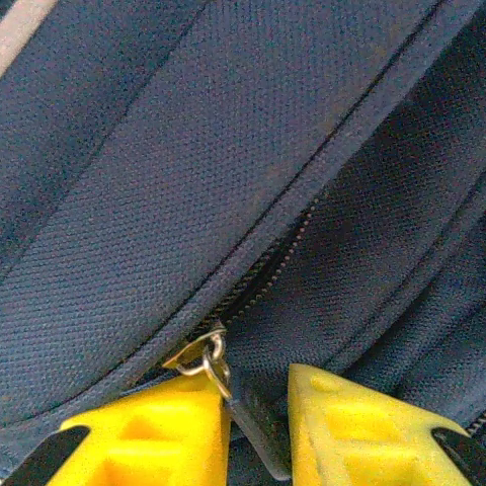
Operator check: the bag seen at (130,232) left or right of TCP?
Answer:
Left.
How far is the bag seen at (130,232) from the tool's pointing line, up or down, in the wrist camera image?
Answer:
I'd say 4.3 cm up.
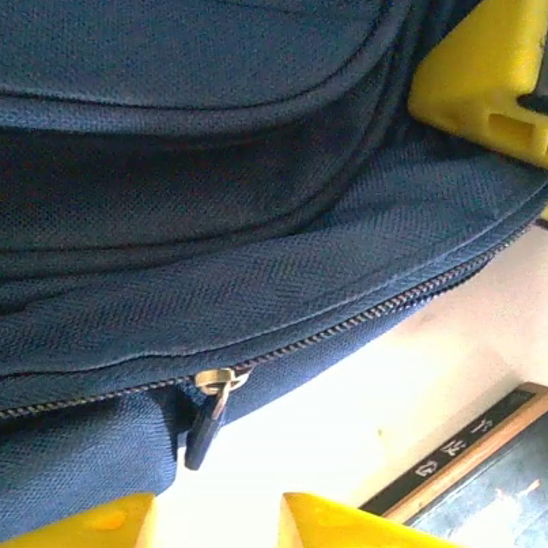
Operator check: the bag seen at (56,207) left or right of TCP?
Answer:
Left.
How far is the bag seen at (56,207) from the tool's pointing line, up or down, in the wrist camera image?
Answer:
I'd say 4.6 cm up.
